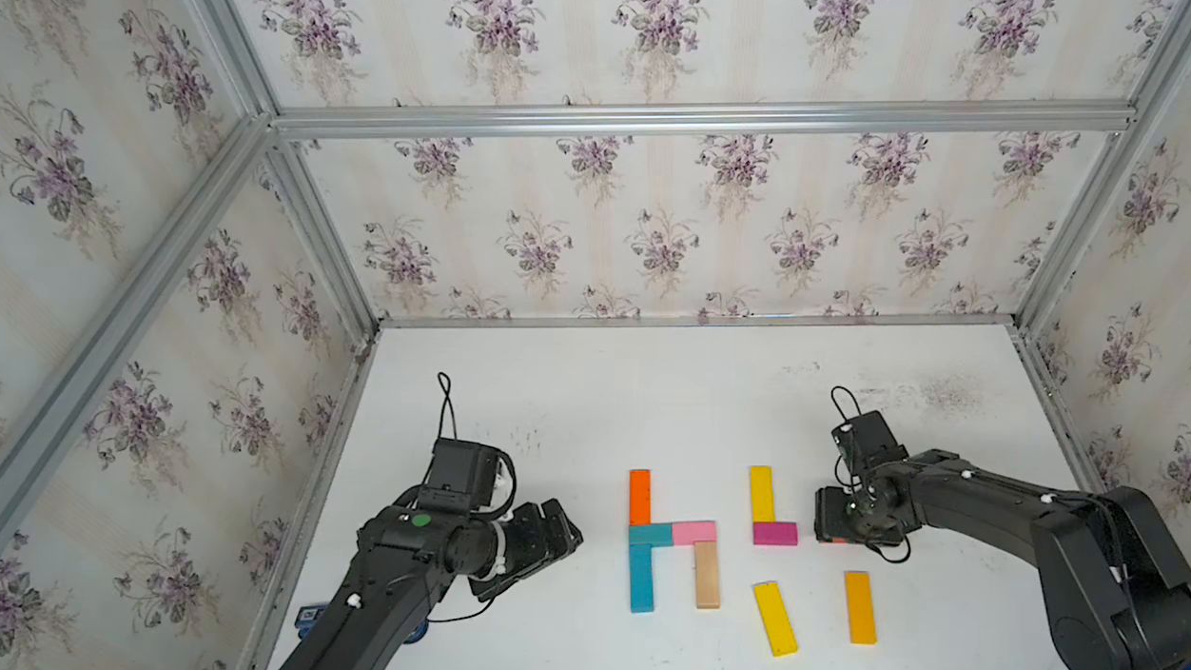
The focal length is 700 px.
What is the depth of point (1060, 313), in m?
1.209
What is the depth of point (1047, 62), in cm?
93.7
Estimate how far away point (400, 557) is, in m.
0.554
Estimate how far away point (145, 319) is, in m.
0.706
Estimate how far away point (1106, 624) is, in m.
0.478
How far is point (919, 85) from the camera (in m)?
0.968
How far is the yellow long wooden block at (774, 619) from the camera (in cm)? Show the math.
Edges: (763, 581), (786, 657)
Real size ≈ 9.5 cm
Apparent size = √((786 − 763)² + (657 − 581)²) = 79 px
Depth = focal length × real size / apparent size = 700 × 9.5 / 79 = 84.2 cm
